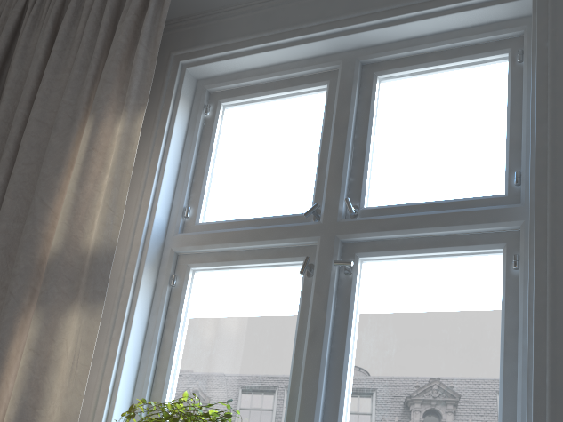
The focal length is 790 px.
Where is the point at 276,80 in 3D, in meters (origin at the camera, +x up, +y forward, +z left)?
(0.40, 2.41, 0.02)

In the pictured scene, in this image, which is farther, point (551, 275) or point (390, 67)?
point (390, 67)

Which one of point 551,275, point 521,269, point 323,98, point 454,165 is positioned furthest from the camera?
point 323,98

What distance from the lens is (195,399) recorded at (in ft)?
6.30

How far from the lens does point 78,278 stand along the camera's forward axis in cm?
199

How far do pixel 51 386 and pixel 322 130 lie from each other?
1.01 metres

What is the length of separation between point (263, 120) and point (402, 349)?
0.87m

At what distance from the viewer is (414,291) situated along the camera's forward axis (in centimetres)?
193

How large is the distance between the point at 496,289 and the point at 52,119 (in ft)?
4.36

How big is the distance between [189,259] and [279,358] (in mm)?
434

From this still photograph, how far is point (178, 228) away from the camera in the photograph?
2308mm

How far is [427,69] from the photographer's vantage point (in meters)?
2.20

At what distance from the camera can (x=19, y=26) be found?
2641 millimetres

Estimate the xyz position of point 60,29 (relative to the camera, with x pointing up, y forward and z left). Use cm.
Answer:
(55, 243, 67)

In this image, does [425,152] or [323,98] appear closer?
[425,152]

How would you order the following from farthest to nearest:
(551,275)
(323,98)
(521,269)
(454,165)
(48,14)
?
(48,14) → (323,98) → (454,165) → (521,269) → (551,275)

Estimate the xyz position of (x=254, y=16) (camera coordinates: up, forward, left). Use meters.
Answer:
(0.59, 2.41, 0.08)

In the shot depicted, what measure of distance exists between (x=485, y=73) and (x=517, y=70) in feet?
0.32

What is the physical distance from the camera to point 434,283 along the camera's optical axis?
75.3 inches

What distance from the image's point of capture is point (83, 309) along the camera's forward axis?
1.92m

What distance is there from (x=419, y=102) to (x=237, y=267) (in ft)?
2.22

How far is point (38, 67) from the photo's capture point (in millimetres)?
2425

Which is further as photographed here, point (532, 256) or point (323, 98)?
point (323, 98)
